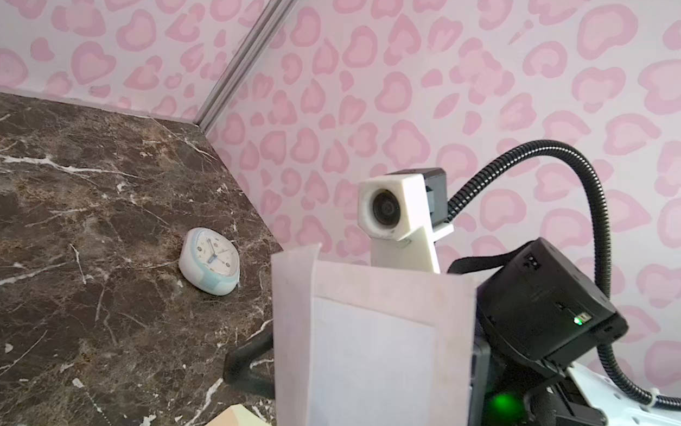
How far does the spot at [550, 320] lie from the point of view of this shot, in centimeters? approx. 24 centimeters
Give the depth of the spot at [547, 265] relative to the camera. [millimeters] approx. 241 millimeters
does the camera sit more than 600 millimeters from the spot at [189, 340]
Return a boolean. false
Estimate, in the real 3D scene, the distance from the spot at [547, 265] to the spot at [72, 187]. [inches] approx. 21 inches
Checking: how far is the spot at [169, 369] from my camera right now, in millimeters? approx. 404 millimeters
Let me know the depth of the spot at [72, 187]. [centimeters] approx. 46 centimeters
